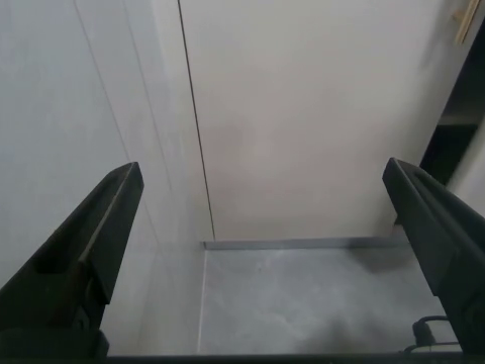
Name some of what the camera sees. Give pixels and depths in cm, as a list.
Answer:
- tiled floor [322,293]: 75.0 cm

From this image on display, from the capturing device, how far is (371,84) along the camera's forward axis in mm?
489

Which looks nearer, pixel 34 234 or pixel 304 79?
pixel 34 234

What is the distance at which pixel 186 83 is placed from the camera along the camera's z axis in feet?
1.54

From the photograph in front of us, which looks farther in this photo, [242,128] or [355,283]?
[355,283]

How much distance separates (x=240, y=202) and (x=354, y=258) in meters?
0.35

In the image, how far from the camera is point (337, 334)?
68.6cm

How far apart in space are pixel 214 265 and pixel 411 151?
49.3cm

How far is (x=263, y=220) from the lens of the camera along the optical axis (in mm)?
702

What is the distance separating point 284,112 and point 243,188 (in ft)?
0.58

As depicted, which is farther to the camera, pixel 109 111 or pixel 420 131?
pixel 420 131

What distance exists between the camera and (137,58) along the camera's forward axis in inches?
12.87

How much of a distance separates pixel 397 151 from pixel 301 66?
0.820 feet

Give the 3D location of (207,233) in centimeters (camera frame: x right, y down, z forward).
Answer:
(-7.7, 11.1, 72.1)

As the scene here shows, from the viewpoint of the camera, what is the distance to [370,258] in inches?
32.10

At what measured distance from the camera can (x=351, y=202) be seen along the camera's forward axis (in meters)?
0.67

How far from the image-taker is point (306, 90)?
1.611 feet

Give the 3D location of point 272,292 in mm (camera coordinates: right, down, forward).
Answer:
(67, 251, 750)
